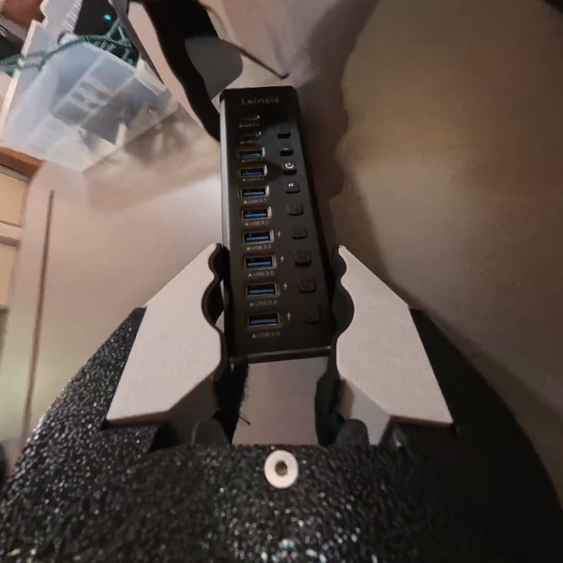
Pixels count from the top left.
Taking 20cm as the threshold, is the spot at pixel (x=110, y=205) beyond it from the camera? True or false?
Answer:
true
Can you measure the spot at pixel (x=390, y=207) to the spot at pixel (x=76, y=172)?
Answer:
around 54.4cm
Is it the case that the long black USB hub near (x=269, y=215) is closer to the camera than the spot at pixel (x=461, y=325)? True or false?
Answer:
false
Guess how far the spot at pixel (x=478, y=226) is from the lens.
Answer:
around 11.9cm
